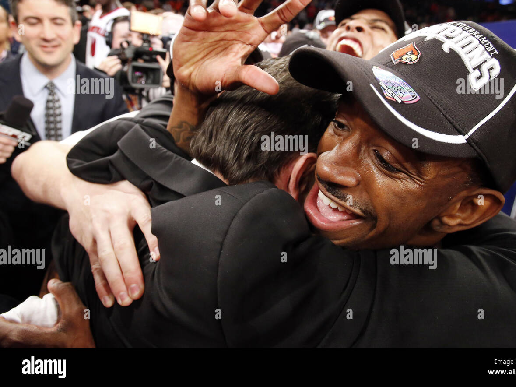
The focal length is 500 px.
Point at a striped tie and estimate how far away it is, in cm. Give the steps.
Pixel: (53, 114)
Edge pixels: (50, 81), (54, 140)
Size in pixels = sqrt((54 - 50)^2 + (140 - 81)^2) = 59 px
Physical size ≈ 25.0 cm
Depth = focal length * physical size / size in pixels = 500 * 25.0 / 59 = 211.9 cm
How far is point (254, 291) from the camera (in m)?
1.257
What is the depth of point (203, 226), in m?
1.267
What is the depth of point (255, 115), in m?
1.468
